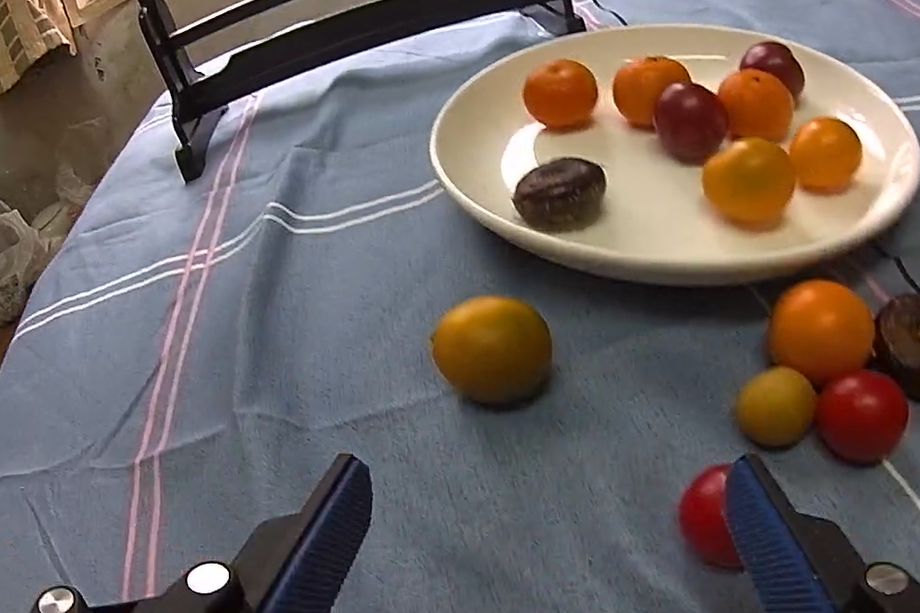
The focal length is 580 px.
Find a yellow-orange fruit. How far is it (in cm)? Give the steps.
Position in the image: (492, 350)
Endpoints: (431, 351), (552, 351)
Span in pixels = 552 - 431 = 121 px
Actual span ≈ 4.2 cm
Distance = focal length · actual span / span in pixels = 580 · 4.2 / 121 = 20.1 cm
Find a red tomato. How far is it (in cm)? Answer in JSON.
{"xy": [705, 513], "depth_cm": 14.5}
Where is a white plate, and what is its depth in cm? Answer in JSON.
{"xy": [883, 208], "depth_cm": 20.9}
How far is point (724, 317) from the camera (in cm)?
22.0
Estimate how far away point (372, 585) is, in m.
0.16
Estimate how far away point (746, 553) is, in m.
0.10
